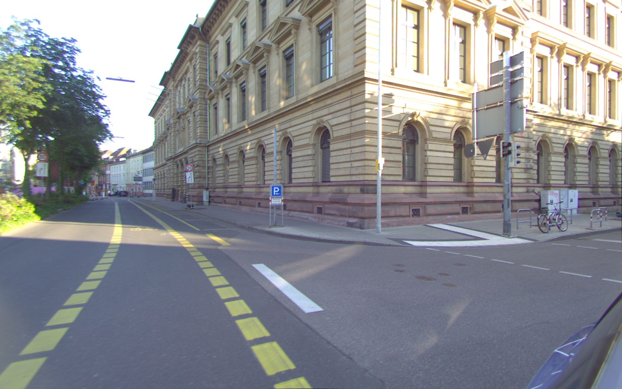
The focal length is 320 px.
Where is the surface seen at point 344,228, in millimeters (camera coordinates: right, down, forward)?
(1427, 1367, 12264)

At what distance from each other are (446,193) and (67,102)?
64.7ft

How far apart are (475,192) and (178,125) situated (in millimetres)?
34475

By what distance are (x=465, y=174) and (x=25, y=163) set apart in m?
23.0

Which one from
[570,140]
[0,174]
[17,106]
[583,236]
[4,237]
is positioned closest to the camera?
[4,237]

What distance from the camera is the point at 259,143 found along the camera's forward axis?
2078 cm

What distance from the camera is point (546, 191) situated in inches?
708

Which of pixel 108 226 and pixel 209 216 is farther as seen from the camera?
pixel 209 216

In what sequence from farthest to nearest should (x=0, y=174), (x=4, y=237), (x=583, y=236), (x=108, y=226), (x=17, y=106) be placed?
(x=0, y=174) > (x=17, y=106) > (x=108, y=226) > (x=583, y=236) > (x=4, y=237)

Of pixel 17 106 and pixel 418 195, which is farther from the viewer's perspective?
pixel 17 106

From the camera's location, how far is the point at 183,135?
122ft

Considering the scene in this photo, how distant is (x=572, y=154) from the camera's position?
67.7ft

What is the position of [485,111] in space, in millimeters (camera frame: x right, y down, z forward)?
(6925, -2967, 12441)

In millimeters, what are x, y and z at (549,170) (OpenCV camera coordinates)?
(14498, -1153, 19186)

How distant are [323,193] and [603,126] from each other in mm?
20656

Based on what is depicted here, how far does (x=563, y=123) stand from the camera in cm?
1947

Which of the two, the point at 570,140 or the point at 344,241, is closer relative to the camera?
the point at 344,241

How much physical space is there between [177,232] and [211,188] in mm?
18635

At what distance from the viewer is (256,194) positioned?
20727 mm

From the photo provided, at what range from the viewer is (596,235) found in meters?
11.4

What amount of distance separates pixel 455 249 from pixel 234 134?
19.1m

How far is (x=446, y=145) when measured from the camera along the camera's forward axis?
14.3 m

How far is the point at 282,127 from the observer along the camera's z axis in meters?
18.1
